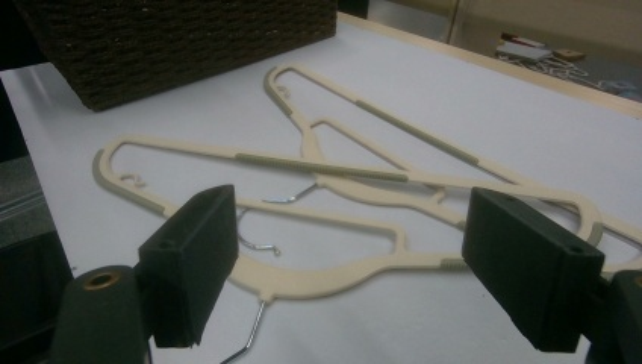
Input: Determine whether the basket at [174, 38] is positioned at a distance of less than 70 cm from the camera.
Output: Yes.
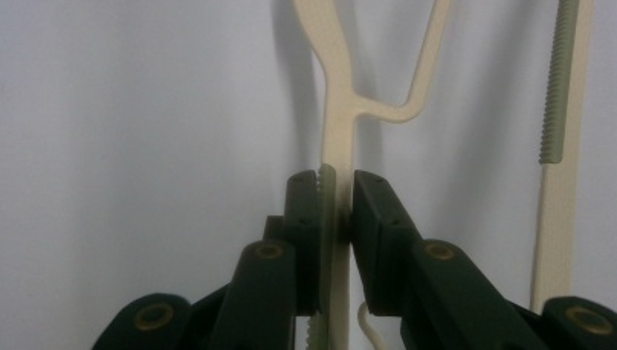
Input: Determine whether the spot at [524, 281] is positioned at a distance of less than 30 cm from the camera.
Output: Yes.
